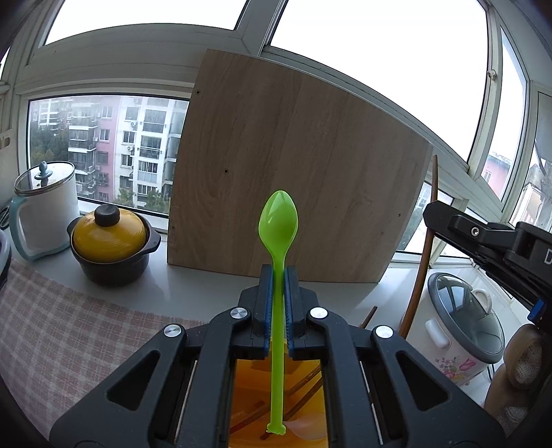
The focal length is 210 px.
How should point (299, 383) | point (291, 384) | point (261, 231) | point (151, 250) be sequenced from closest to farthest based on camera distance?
point (261, 231)
point (299, 383)
point (291, 384)
point (151, 250)

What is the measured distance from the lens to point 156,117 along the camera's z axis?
0.376 meters

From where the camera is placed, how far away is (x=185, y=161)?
32.6cm

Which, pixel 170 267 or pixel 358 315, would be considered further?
pixel 358 315

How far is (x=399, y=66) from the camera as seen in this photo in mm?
404

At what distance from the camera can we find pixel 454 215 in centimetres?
8.9

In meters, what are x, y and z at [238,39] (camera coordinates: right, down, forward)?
(-0.069, -0.322, 0.278)

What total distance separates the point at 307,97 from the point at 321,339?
1.195 ft

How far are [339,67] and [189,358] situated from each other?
1.835ft

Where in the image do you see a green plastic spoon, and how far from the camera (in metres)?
[277, 220], 0.130 metres

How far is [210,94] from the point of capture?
0.292 metres

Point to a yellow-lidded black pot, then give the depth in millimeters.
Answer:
(112, 244), 260 millimeters

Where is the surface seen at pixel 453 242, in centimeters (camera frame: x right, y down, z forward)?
(10.1, 1.4, 9.0)

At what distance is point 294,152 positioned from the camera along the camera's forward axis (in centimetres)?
36.1

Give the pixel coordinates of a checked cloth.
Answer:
(69, 344)

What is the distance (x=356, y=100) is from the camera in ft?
1.126

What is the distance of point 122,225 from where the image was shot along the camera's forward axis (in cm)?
29.0

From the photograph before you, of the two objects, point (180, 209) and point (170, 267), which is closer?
point (180, 209)

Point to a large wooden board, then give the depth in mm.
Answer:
(293, 172), 375 mm

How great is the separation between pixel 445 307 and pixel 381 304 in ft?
0.659

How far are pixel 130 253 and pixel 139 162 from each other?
9.84 inches

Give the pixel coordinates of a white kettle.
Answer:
(43, 210)

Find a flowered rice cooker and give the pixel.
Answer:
(459, 337)
